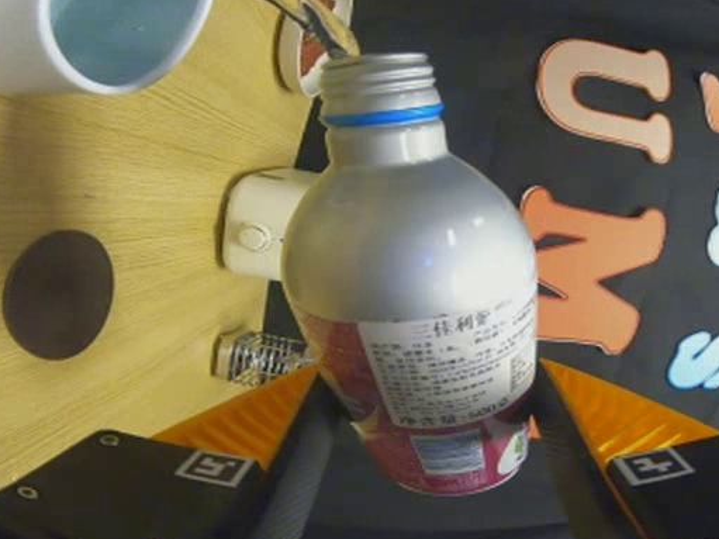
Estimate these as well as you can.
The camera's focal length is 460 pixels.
Suppose the robot wants the dark round coaster at <64, 282> dead centre in its view. Should it rotate the camera left or right?
Answer: left
Rotating the image by a full turn, which half holds the dark round coaster at <64, 282>, left or right?
Answer: left
